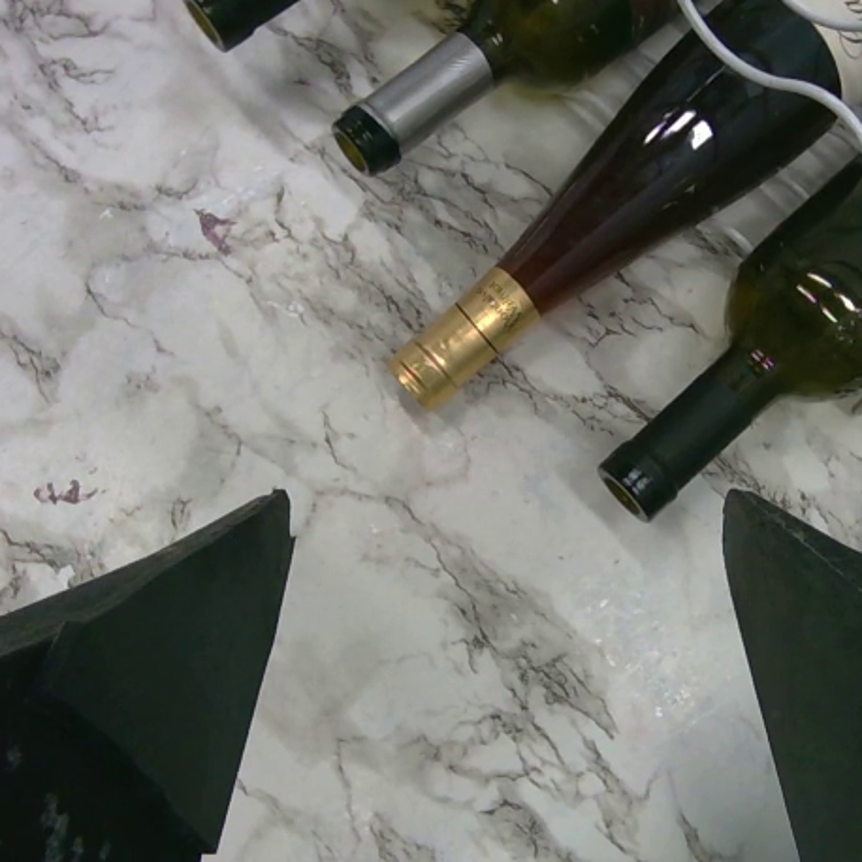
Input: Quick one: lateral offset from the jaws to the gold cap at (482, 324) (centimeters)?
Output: Estimate: 1.4 centimeters to the left.
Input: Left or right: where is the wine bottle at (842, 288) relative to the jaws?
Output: Hmm, right.
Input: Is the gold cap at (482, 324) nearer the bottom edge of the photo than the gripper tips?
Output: No.
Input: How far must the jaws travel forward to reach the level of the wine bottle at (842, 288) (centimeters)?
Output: 13.6 centimeters more.
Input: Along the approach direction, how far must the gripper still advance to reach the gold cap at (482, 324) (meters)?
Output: About 0.141 meters.
